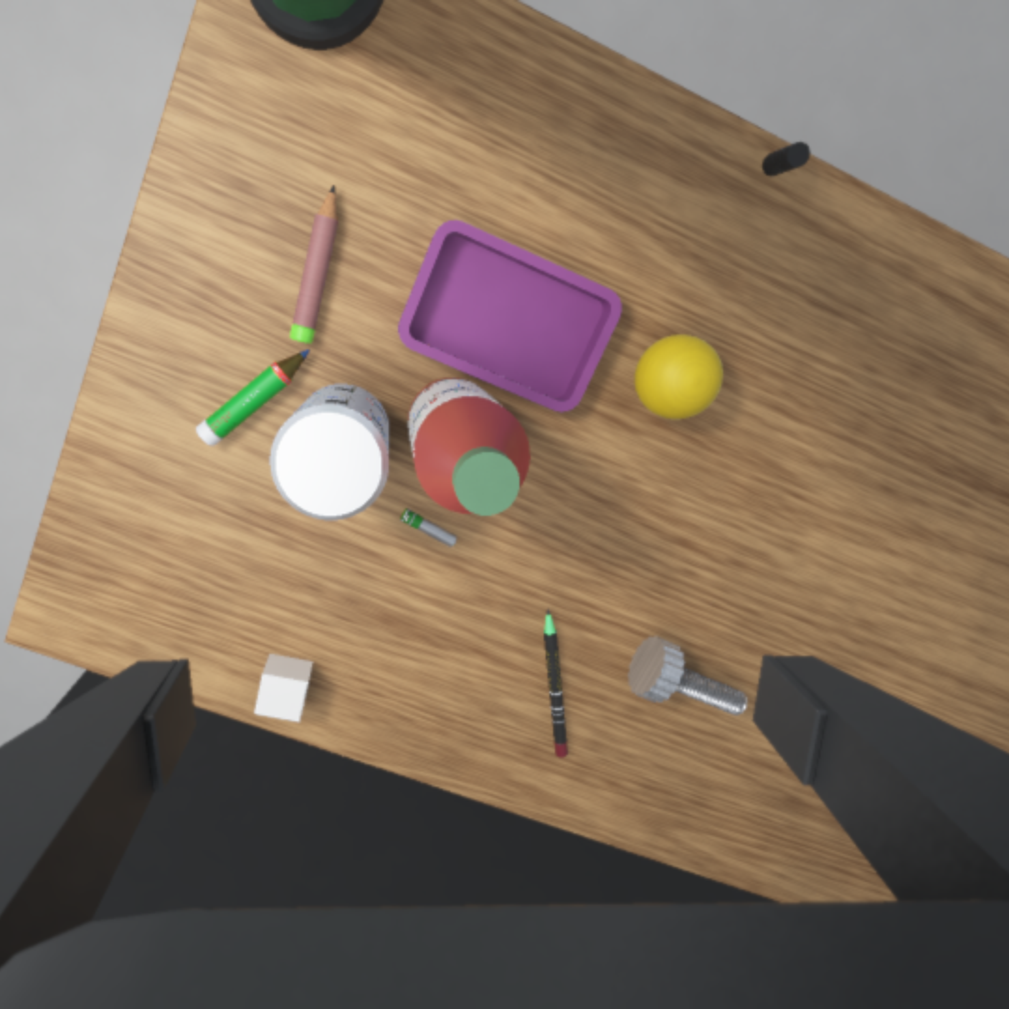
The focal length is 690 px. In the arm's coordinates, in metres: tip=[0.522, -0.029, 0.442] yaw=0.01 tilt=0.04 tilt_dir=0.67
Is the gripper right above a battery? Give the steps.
Battery: at (428, 527)
Where the gripper would land: (409, 397)
Gap right in the picture ~ 0.014 m
Gap up in the picture ~ -0.095 m
Picture right, in the arm's axes = (cos(yaw), sin(yaw)) = (cos(0.01), sin(0.01)) = (1.000, 0.010)
Picture up, in the arm's axes = (-sin(yaw), cos(yaw)) = (-0.010, 1.000)
Move = gap right * picture right + gap up * picture up = 0.014 * (1.000, 0.010) + (-0.095) * (-0.010, 1.000) = (0.015, -0.095) m
Goal = tip + move = (0.522, -0.029) + (0.015, -0.095) = (0.537, -0.124) m
Length of the move = sqrt(0.015**2 + (-0.095)**2) = 0.096 m
Lined up (within 0.02 m)? 0.096 >= 0.02, so no
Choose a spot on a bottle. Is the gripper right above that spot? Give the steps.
Bottle: at (460, 436)
Where the gripper would land: (409, 397)
Gap right in the picture ~ 0.022 m
Gap up in the picture ~ -0.001 m
Picture right, in the arm's axes = (cos(yaw), sin(yaw)) = (cos(0.01), sin(0.01)) = (1.000, 0.010)
Picture up, in the arm's axes = (-sin(yaw), cos(yaw)) = (-0.010, 1.000)
Move = gap right * picture right + gap up * picture up = 0.022 * (1.000, 0.010) + (-0.001) * (-0.010, 1.000) = (0.022, -0.001) m
Goal = tip + move = (0.522, -0.029) + (0.022, -0.001) = (0.544, -0.030) m
Length of the move = sqrt(0.022**2 + (-0.001)**2) = 0.022 m
Lined up (within 0.02 m)? 0.022 >= 0.02, so no
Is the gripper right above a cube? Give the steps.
Cube: at (283, 688)
Where the gripper would land: (409, 397)
Gap right in the picture ~ -0.096 m
Gap up in the picture ~ -0.211 m
Picture right, in the arm's axes = (cos(yaw), sin(yaw)) = (cos(0.01), sin(0.01)) = (1.000, 0.010)
Picture up, in the arm's axes = (-sin(yaw), cos(yaw)) = (-0.010, 1.000)
Move = gap right * picture right + gap up * picture up = -0.096 * (1.000, 0.010) + (-0.211) * (-0.010, 1.000) = (-0.094, -0.212) m
Goal = tip + move = (0.522, -0.029) + (-0.094, -0.212) = (0.428, -0.241) m
Length of the move = sqrt((-0.094)**2 + (-0.212)**2) = 0.232 m
Lined up (within 0.02 m)? 0.232 >= 0.02, so no
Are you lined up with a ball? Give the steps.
Ball: at (679, 376)
Where the gripper would land: (409, 397)
Gap right in the picture ~ 0.173 m
Gap up in the picture ~ 0.018 m
Picture right, in the arm's axes = (cos(yaw), sin(yaw)) = (cos(0.01), sin(0.01)) = (1.000, 0.010)
Picture up, in the arm's axes = (-sin(yaw), cos(yaw)) = (-0.010, 1.000)
Move = gap right * picture right + gap up * picture up = 0.173 * (1.000, 0.010) + 0.018 * (-0.010, 1.000) = (0.173, 0.020) m
Goal = tip + move = (0.522, -0.029) + (0.173, 0.020) = (0.695, -0.009) m
Length of the move = sqrt(0.173**2 + 0.020**2) = 0.174 m
Lined up (within 0.02 m)? 0.174 >= 0.02, so no
